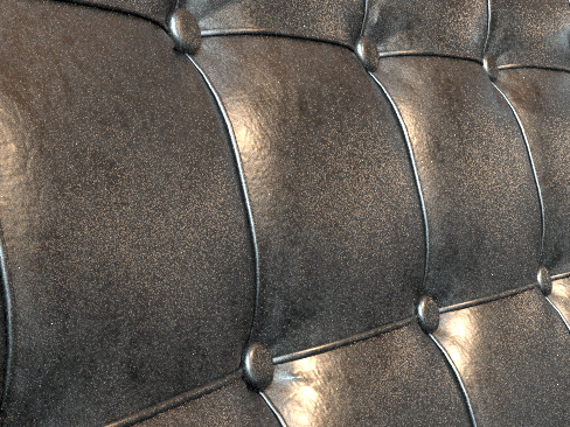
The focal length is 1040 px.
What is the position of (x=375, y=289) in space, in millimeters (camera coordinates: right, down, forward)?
(51, 43, 588)

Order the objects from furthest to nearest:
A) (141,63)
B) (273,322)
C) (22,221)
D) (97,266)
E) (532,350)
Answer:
(532,350) → (273,322) → (141,63) → (97,266) → (22,221)

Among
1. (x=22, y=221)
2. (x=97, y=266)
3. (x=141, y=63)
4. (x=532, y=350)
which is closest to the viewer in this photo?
(x=22, y=221)

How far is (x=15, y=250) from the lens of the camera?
0.37 metres

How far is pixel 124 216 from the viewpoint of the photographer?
0.43 meters

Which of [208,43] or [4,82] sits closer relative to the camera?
[4,82]

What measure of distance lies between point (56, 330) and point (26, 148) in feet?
0.22

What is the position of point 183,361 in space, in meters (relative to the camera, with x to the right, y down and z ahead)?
(-0.04, 0.06, 0.45)

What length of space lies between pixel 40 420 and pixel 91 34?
0.53 ft

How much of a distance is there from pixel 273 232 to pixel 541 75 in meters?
0.41

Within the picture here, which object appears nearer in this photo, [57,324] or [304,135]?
[57,324]

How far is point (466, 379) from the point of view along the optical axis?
0.65 meters

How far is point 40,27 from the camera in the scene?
1.37 feet

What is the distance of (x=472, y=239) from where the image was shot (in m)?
0.69

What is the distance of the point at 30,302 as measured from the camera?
0.38 m

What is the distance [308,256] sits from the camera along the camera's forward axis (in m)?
0.54

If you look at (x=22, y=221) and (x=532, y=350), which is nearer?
(x=22, y=221)

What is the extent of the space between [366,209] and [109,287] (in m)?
0.22

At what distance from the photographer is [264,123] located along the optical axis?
0.54 metres

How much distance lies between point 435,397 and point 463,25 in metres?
0.29

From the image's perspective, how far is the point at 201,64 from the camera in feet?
1.76

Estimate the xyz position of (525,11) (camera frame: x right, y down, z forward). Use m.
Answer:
(0.20, -0.17, 0.85)

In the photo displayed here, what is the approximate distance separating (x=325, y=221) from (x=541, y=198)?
0.29 meters
